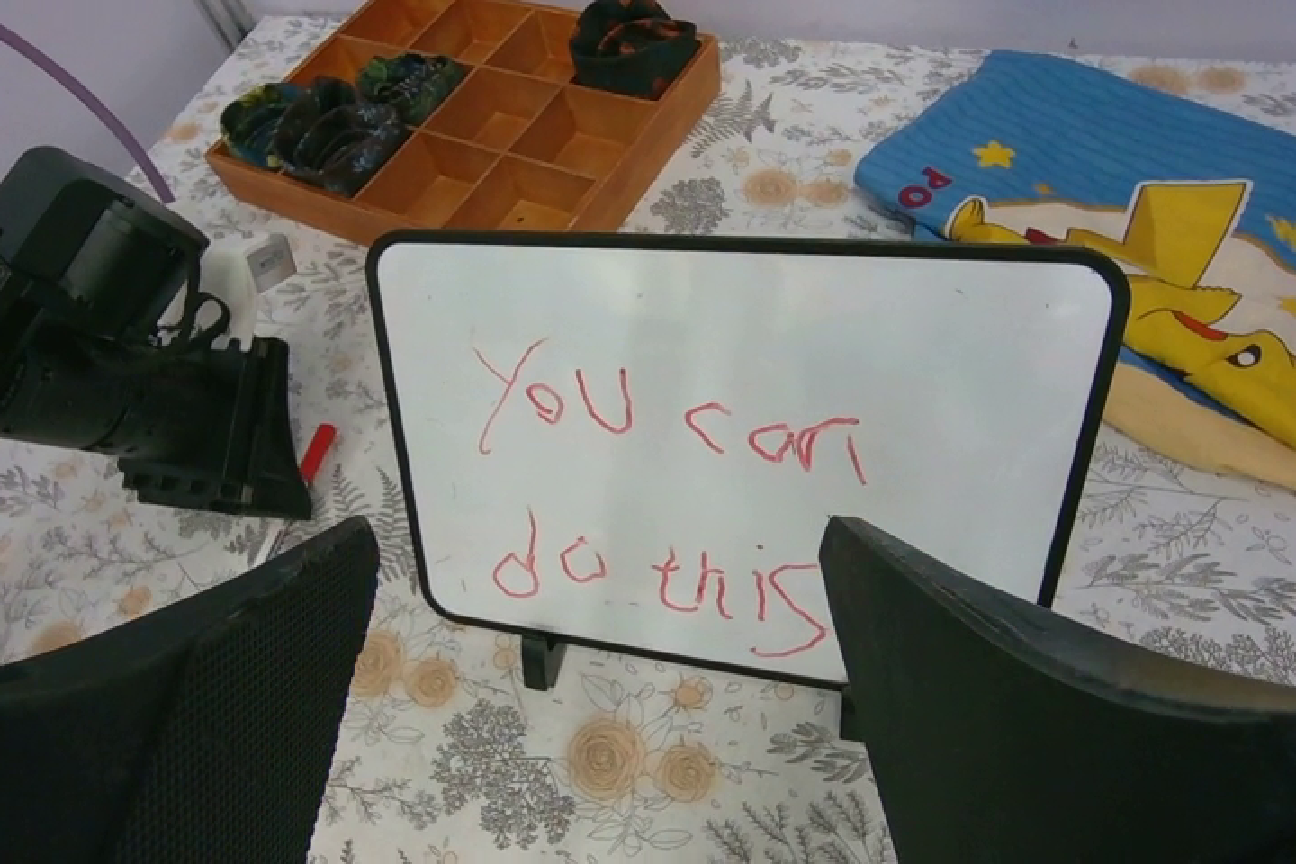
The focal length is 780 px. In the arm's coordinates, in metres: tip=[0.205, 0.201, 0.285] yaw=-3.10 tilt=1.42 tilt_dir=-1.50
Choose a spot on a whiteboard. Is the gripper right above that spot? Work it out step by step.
Whiteboard: pixel (670, 396)
Where the gripper would land: (713, 766)
Offset right in the picture ~ 0.001 m
Offset up in the picture ~ 0.125 m
Picture right, in the arm's axes = (cos(yaw), sin(yaw)) = (cos(-3.10), sin(-3.10)) = (-0.999, -0.042)
Picture up, in the arm's axes = (-sin(yaw), cos(yaw)) = (0.042, -0.999)
Move = offset right * picture right + offset up * picture up = 0.001 * (-0.999, -0.042) + 0.125 * (0.042, -0.999) = (0.004, -0.125) m
Target = tip + move = (0.205, 0.201) + (0.004, -0.125) = (0.209, 0.076) m
Length of the move = sqrt(0.004**2 + (-0.125)**2) = 0.125 m
Lined up (within 0.02 m)? 0.125 >= 0.02, so no
